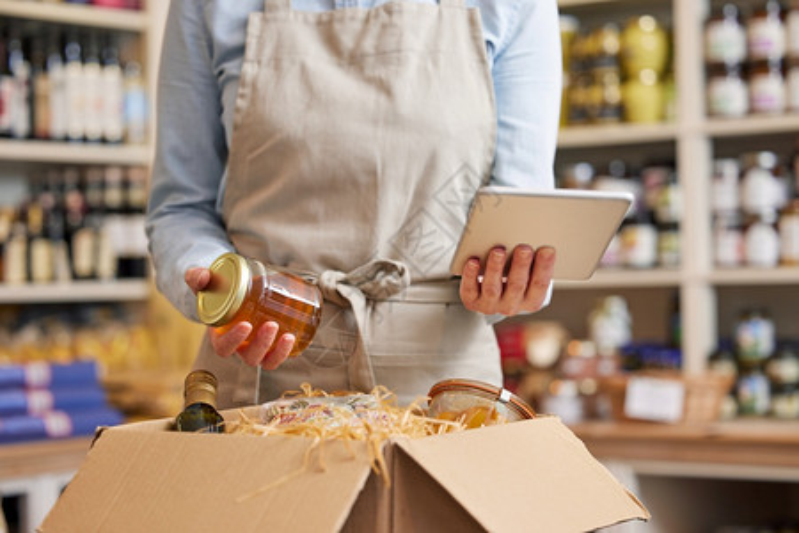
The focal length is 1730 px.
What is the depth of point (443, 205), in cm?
240.3
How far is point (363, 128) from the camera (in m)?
2.399
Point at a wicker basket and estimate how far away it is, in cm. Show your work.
Location: (695, 393)
Edge pixels: (601, 389), (725, 395)
Size in the image = sqrt((725 - 601)^2 + (395 - 389)^2) = 124 px
True size ≈ 28.9 cm
Distance from the camera = focal length * true size / size in the image = 1730 * 28.9 / 124 = 403.2 cm
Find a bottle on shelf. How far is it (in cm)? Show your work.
Location: (110, 222)
Edge pixels: (107, 278), (114, 166)
Size in the image = sqrt((114 - 107)^2 + (278 - 166)^2) = 112 px
True size ≈ 29.5 cm
Distance from the camera = focal length * true size / size in the image = 1730 * 29.5 / 112 = 455.7 cm
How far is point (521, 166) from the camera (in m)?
2.422
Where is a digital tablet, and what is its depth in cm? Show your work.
Location: (544, 226)
Edge pixels: (464, 230), (620, 222)
Size in the image = sqrt((620 - 464)^2 + (230 - 222)^2) = 156 px
True size ≈ 20.0 cm
Distance from the camera = focal length * true size / size in the image = 1730 * 20.0 / 156 = 221.8 cm
